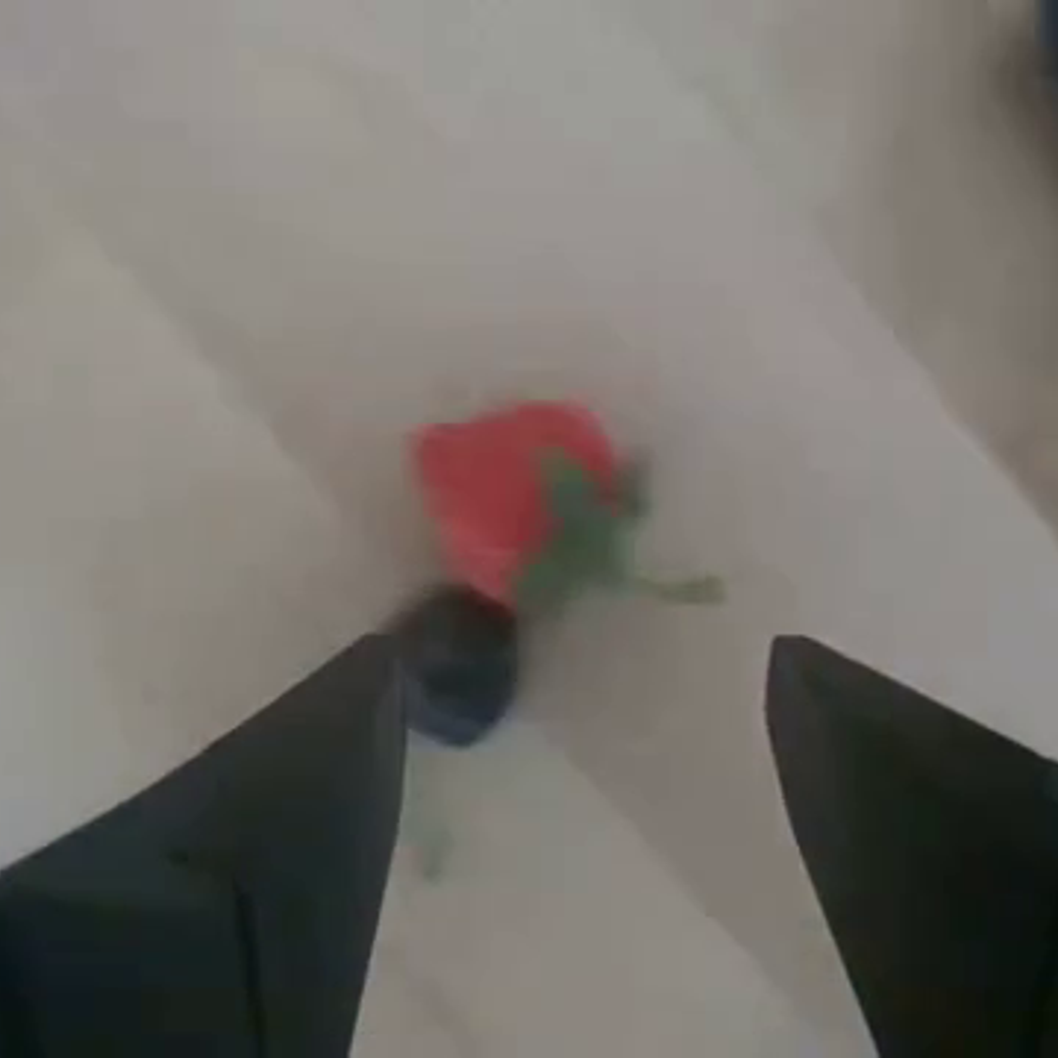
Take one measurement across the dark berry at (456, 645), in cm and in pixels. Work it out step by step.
Physical span ≈ 2.6 cm
Opposite edges: (456, 586), (456, 745)
Span in pixels = 745 - 586 = 159 px
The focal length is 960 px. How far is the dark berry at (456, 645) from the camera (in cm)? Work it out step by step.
Distance = focal length * physical span / span in pixels = 960 * 2.6 / 159 = 15.7 cm
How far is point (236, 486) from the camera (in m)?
0.167
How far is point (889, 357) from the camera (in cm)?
16.6
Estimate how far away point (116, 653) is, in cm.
16.9
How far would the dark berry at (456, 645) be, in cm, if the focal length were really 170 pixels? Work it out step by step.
Distance = focal length * physical span / span in pixels = 170 * 2.6 / 159 = 2.8 cm
